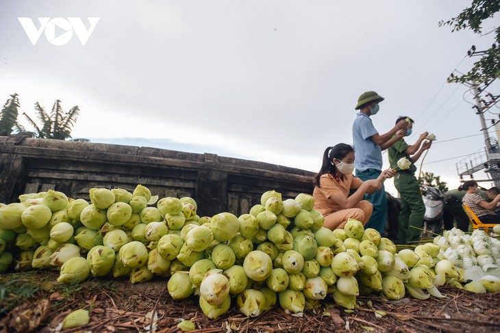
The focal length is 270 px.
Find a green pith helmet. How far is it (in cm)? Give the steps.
Position in the image: (368, 98)
Edges: (354, 108), (379, 95)
Size in pixels = √((379 − 354)² + (108 − 95)²) = 28 px
True size ≈ 34.0 cm
Depth = focal length × true size / size in pixels = 270 × 34.0 / 28 = 327.9 cm
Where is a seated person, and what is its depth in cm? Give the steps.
Position in the image: (342, 187)
Edges: (340, 143), (343, 227)
Size in pixels = √((343 − 340)² + (227 − 143)²) = 84 px
True size ≈ 82.4 cm
Depth = focal length × true size / size in pixels = 270 × 82.4 / 84 = 264.9 cm
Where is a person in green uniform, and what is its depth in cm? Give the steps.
Position in the image: (408, 184)
Edges: (405, 116), (408, 242)
Size in pixels = √((408 − 405)² + (242 − 116)²) = 126 px
True size ≈ 156.8 cm
Depth = focal length × true size / size in pixels = 270 × 156.8 / 126 = 336.0 cm
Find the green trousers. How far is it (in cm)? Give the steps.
Position in the image: (409, 207)
Edges: (407, 173), (411, 241)
Size in pixels = √((411 − 407)² + (241 − 173)²) = 68 px
True size ≈ 83.9 cm
Depth = focal length × true size / size in pixels = 270 × 83.9 / 68 = 333.1 cm
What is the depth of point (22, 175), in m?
2.916
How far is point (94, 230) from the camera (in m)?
1.736
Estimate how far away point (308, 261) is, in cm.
154.4
